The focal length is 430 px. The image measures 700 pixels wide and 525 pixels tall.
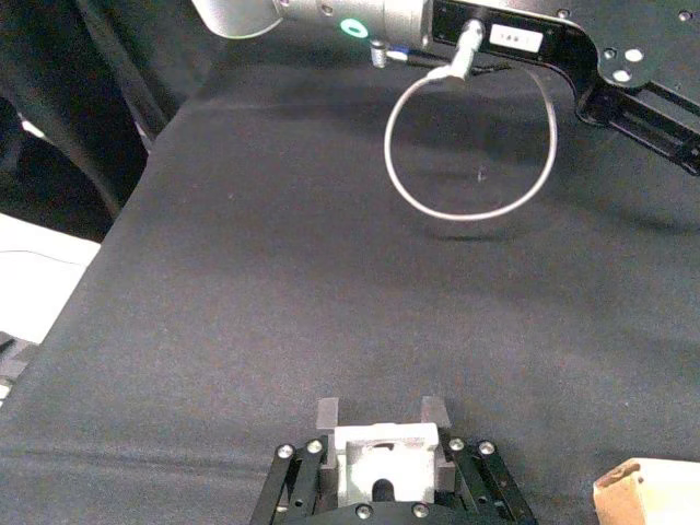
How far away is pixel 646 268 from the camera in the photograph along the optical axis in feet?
0.739

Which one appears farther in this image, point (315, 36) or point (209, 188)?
point (315, 36)

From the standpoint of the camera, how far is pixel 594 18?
0.162 meters

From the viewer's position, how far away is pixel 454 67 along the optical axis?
174 mm

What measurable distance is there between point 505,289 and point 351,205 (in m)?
0.105

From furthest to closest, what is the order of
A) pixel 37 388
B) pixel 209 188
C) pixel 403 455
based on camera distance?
pixel 209 188 > pixel 37 388 > pixel 403 455

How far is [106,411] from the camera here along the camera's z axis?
0.204m

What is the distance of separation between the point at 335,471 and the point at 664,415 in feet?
0.481

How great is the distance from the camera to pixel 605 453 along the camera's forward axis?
17.5 centimetres

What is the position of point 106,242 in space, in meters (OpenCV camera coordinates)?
(-0.152, -0.013, 0.269)

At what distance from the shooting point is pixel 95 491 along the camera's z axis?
7.21 inches

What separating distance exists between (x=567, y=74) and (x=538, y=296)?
105 mm

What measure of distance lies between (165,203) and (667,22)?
0.906 feet

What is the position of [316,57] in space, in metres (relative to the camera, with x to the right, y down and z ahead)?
(-0.029, -0.184, 0.382)

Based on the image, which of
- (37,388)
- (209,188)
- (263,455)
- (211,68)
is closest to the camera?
(263,455)

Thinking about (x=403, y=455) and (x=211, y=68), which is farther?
(x=211, y=68)

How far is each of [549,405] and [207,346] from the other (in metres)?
0.165

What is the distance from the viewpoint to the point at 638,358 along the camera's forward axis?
7.77 inches

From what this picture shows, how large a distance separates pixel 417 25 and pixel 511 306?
5.51 inches

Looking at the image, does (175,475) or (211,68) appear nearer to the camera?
(175,475)

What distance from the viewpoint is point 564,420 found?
7.23 inches

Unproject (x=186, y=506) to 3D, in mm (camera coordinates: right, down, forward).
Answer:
(-67, 101, 176)

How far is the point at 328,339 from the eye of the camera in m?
0.217
